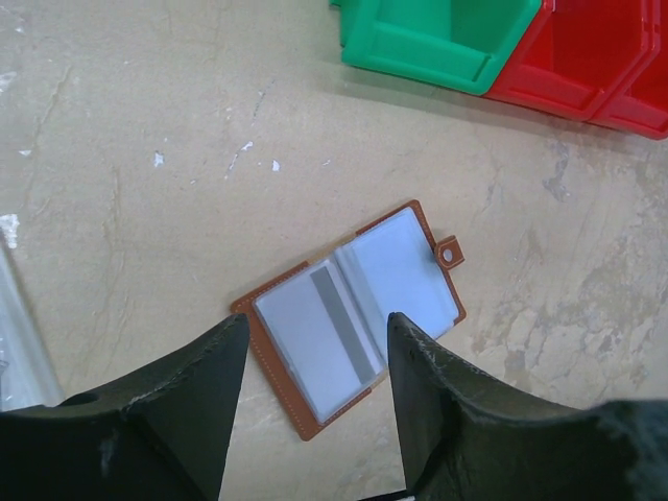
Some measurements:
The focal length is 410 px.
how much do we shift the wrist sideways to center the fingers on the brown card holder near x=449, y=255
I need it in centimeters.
right: 9.0
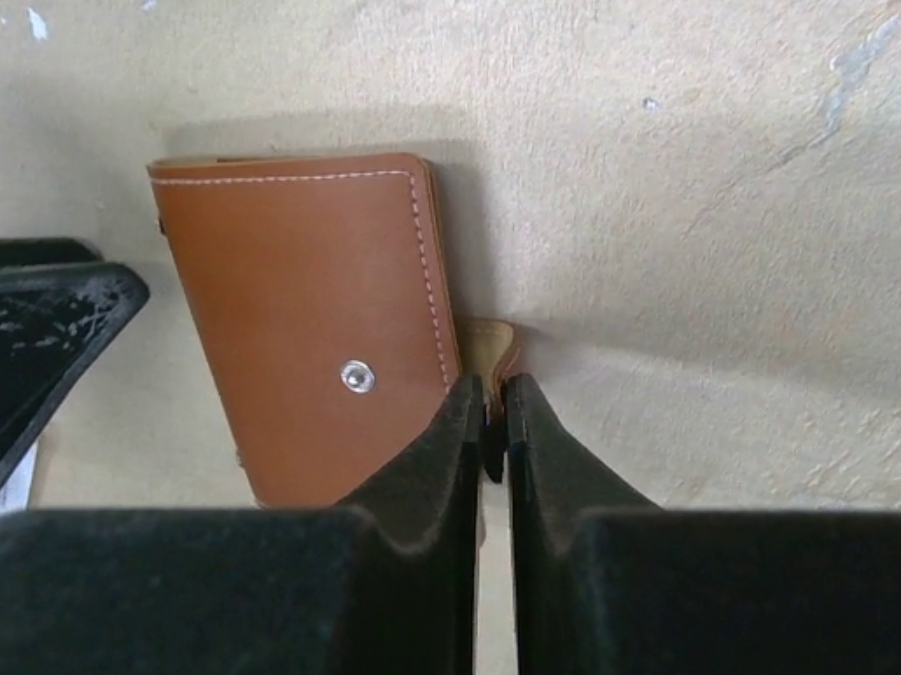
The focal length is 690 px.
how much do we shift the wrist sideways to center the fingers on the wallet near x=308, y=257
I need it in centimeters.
left: 4.2
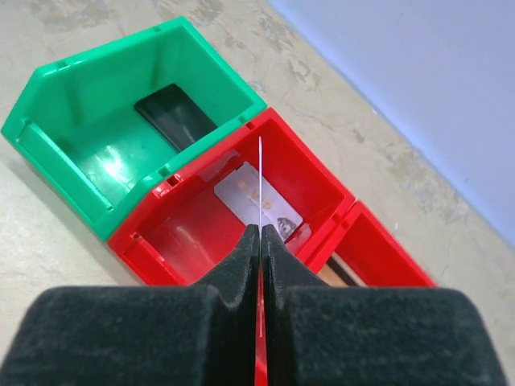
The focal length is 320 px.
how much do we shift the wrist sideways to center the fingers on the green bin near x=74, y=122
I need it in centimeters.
left: 17.0
